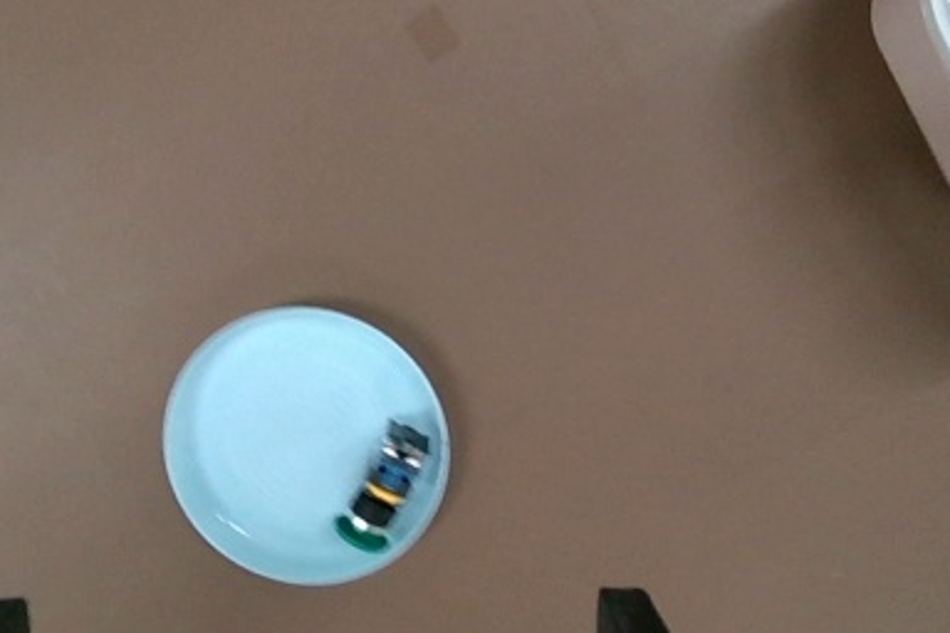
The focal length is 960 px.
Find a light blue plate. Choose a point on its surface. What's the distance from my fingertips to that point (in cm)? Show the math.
Where the fingertips would meet: pixel (321, 612), depth ~ 16.4 cm
Light blue plate: pixel (283, 406), depth ~ 63.2 cm
Ahead = object depth - fingertip depth = 63.2 - 16.4 = 46.8 cm
Right of the fingertips ~ -5.4 cm
Down from the fingertips ~ 4.1 cm
Straight-line distance = sqrt(ahead**2 + right**2 + down**2) = sqrt(46.8**2 + (-5.4)**2 + 4.1**2) = 47.3 cm
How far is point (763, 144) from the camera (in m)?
0.586
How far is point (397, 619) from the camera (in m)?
0.646
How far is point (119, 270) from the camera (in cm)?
63.3
